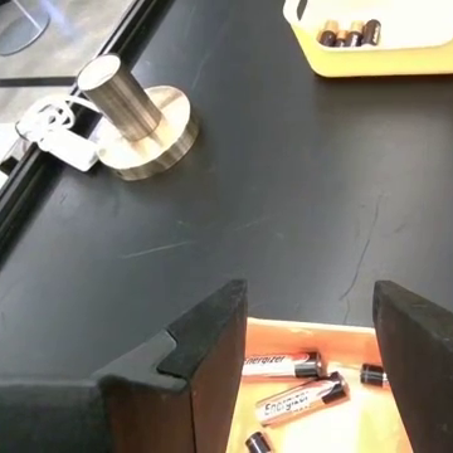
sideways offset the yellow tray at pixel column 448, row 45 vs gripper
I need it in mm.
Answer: right 131
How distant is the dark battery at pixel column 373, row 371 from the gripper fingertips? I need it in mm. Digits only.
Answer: 143
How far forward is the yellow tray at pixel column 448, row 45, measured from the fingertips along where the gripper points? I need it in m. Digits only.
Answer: 0.267
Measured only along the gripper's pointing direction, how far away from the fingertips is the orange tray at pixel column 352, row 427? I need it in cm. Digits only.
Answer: 8.1
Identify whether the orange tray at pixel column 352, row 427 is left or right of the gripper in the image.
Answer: right
